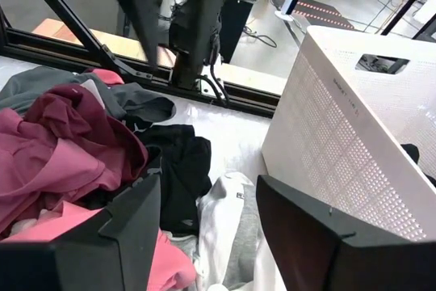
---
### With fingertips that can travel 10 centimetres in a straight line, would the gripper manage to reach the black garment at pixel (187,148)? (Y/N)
N.

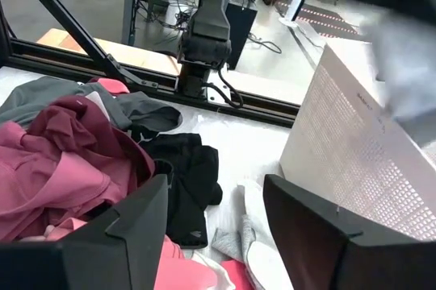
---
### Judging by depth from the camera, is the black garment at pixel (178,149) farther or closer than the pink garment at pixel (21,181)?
farther

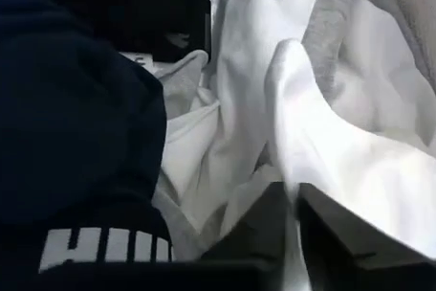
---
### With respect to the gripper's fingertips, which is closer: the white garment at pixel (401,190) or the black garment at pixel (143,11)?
white garment

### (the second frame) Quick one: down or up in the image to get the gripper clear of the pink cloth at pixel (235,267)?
up

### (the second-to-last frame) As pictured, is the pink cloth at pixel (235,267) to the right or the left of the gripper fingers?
right

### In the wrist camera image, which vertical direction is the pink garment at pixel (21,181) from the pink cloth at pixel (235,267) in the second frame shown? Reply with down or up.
up

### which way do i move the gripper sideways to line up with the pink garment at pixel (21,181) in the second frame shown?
left

